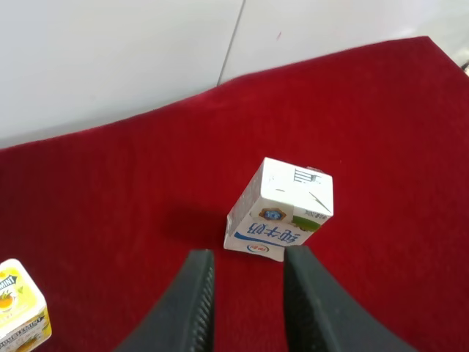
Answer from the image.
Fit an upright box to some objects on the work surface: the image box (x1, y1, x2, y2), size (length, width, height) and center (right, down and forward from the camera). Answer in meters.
white milk carton: [224, 158, 333, 261]; [0.072, 0.042, 0.105]; [0.035, 0.036, 0.411] m

